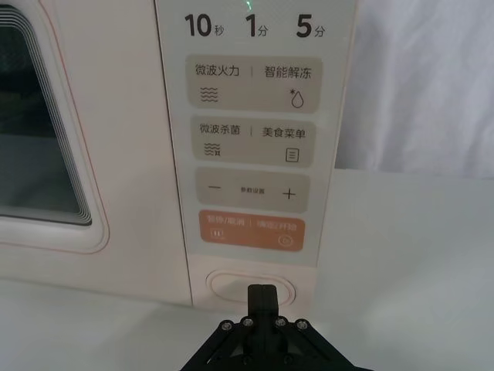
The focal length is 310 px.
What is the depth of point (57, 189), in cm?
18.9
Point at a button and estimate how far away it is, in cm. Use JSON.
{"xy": [221, 187], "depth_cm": 15.9}
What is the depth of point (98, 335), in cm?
21.0
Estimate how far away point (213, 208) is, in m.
0.167
